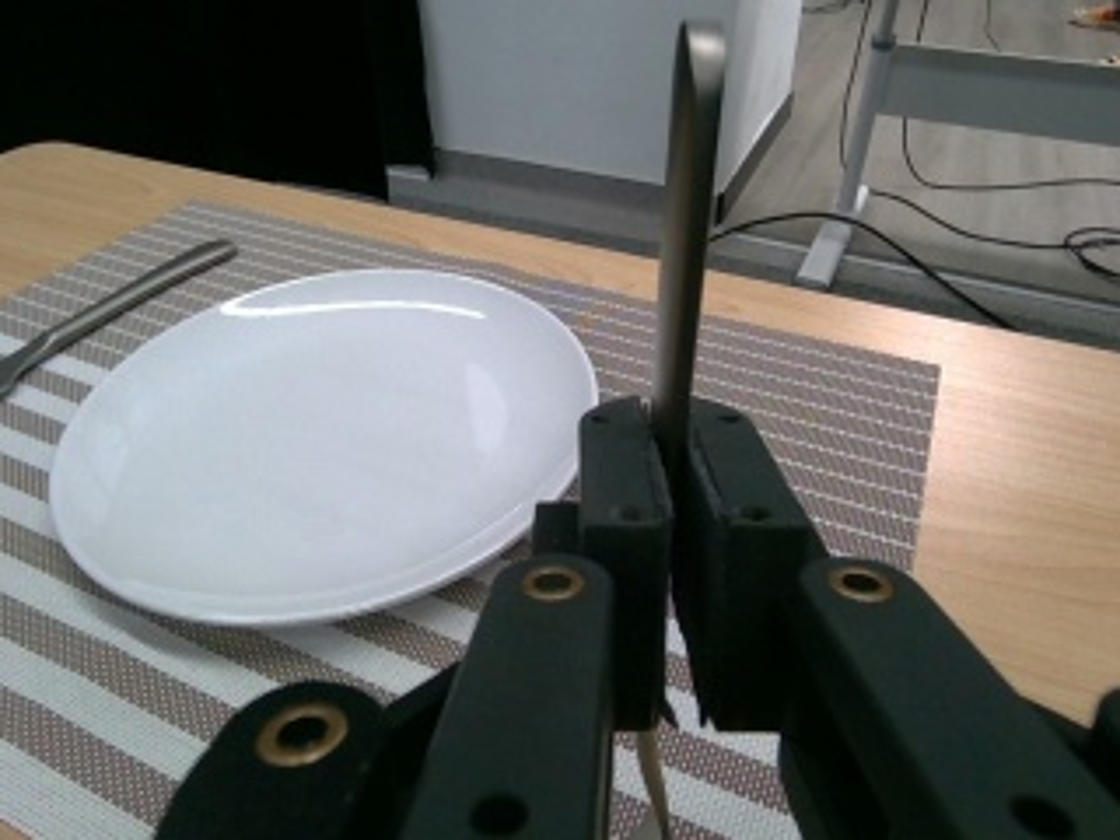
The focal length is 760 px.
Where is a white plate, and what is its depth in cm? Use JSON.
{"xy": [320, 449], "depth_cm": 29.7}
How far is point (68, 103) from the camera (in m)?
1.151
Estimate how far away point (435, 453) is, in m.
0.295
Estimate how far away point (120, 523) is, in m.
0.259
